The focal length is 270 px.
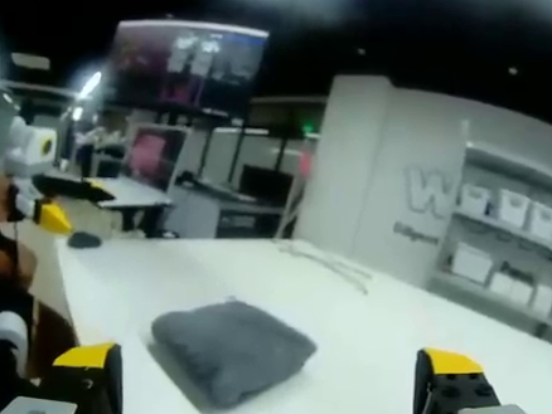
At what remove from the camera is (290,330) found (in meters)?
0.38

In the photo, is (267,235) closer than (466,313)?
No

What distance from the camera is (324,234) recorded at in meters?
2.96

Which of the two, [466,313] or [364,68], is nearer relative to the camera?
[466,313]

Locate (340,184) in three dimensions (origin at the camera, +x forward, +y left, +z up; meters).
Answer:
(2.899, -0.716, 0.255)

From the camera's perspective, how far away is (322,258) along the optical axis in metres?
1.17

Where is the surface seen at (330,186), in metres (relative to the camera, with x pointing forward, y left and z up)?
(2.960, -0.613, 0.229)

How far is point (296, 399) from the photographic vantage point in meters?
0.30

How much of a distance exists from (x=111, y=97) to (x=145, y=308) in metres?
0.80

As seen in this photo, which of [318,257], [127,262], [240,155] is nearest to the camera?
[127,262]

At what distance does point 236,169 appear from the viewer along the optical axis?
15.103ft

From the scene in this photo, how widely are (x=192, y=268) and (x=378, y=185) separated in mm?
2621

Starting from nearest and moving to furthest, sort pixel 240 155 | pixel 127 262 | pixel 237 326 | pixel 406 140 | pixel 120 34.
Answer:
pixel 237 326 < pixel 127 262 < pixel 120 34 < pixel 406 140 < pixel 240 155

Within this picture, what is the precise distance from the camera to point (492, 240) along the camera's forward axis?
6.700 feet

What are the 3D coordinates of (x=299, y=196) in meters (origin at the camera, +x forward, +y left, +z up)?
(3.141, -0.274, 0.119)

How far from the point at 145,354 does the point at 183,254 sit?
18.35 inches

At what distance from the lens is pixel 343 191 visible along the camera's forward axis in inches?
113.38

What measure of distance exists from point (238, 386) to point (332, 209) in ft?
9.08

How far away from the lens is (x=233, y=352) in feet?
0.97

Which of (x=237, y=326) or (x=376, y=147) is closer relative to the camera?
(x=237, y=326)

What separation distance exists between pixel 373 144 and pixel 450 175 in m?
0.92

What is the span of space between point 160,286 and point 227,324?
0.25 metres

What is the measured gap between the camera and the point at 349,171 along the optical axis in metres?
2.86
